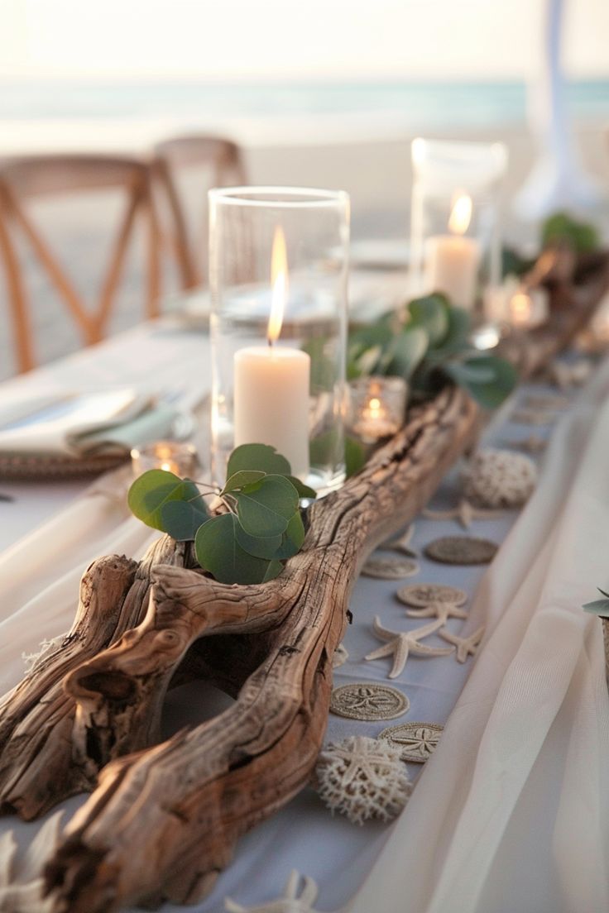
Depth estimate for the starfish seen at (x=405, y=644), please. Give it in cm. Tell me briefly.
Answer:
The starfish seen at (x=405, y=644) lies at roughly 98.9 centimetres from the camera.
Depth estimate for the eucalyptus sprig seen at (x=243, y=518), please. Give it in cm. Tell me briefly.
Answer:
The eucalyptus sprig seen at (x=243, y=518) lies at roughly 92.3 centimetres from the camera.
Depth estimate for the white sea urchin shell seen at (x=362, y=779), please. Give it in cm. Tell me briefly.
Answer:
The white sea urchin shell seen at (x=362, y=779) lies at roughly 83.9 centimetres from the camera.
